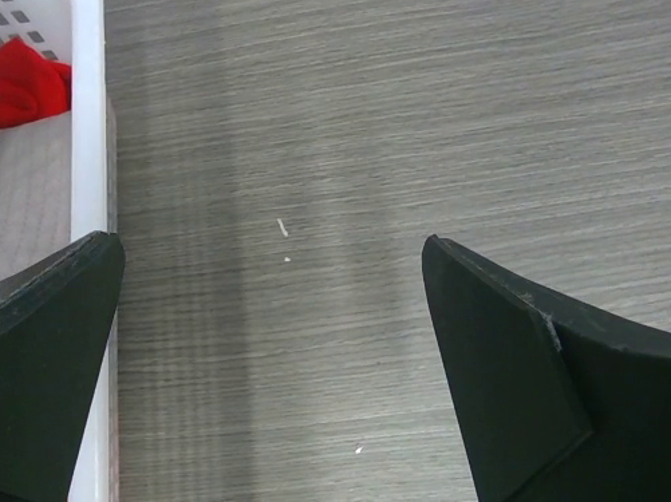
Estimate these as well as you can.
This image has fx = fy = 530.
Input: How far must you still advance to be level with the cloth at (28, 87)? Round it. Tell me briefly.
Output: About 5 inches.
Input: Is the cloth at (28, 87) sitting left or right of the fingertips? Answer in a sentence.
Output: I'm going with left.
